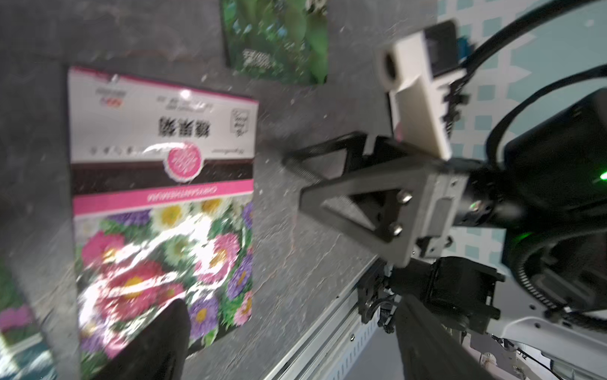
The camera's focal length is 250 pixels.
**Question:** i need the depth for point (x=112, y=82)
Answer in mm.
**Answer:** From where the picture was taken, point (x=112, y=82) is about 124 mm away.

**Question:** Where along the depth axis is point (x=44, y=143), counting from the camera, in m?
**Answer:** Point (x=44, y=143) sits 0.109 m from the camera.

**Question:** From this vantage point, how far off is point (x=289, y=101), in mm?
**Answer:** Point (x=289, y=101) has a depth from the camera of 227 mm.

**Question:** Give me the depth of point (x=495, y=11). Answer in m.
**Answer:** The distance between the lens and point (x=495, y=11) is 0.510 m.

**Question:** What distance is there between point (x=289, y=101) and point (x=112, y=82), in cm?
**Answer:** The straight-line distance between point (x=289, y=101) and point (x=112, y=82) is 13.8 cm.

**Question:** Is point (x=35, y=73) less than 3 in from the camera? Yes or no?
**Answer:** no

